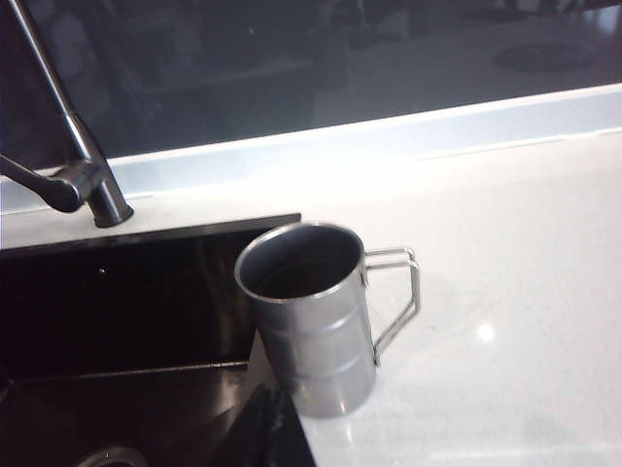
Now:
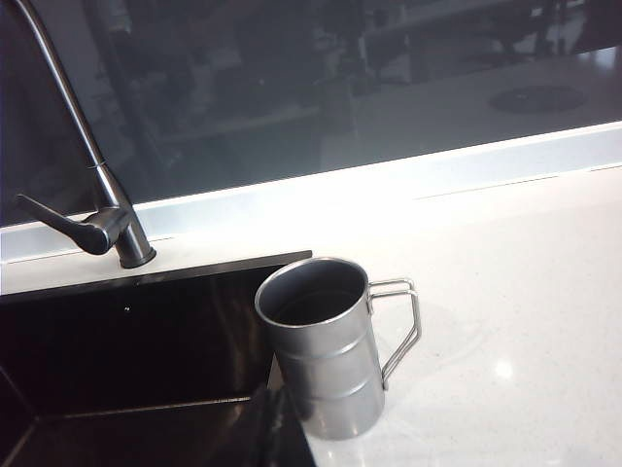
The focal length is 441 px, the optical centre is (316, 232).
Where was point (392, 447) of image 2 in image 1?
[383, 427]
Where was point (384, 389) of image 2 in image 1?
[376, 365]
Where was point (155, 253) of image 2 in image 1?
[132, 212]
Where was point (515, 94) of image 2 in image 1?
[525, 48]
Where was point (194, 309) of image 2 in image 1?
[175, 273]
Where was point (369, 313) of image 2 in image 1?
[363, 286]
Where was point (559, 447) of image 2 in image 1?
[563, 431]
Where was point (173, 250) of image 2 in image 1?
[152, 209]
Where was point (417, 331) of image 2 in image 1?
[415, 305]
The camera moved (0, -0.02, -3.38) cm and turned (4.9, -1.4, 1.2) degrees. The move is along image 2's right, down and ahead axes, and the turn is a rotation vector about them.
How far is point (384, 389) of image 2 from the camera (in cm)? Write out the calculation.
Match in image 1: (376, 365)
Lens distortion: small
Corrected for the turn = (376, 365) rotated by (-4.9, 1.4, -1.2) degrees = (392, 406)
Shift in y = 406 - 389 = 17 px
Pixels from centre = 406 - 232 = 174 px
Depth = (focal length * move down - pixels from centre * move ahead) / shift = (441 * (-0.02) - 174 * (-3.38)) / 17 = (-8.82 - (-588.12)) / 17 = 579.3 / 17 = 34.1 cm
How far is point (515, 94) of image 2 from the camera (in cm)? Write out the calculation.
Match in image 1: (525, 48)
Lens distortion: small
Corrected for the turn = (525, 48) rotated by (-4.9, 1.4, -1.2) degrees = (528, 85)
Shift in x = 528 - 515 = 13 px
Pixels from centre = 528 - 316 = 212 px
Depth = (focal length * move right - pixels from centre * move ahead) / shift = (441 * 0 - 212 * (-3.38)) / 13 = (0 - (-716.56)) / 13 = 716.56 / 13 = 55.1 cm
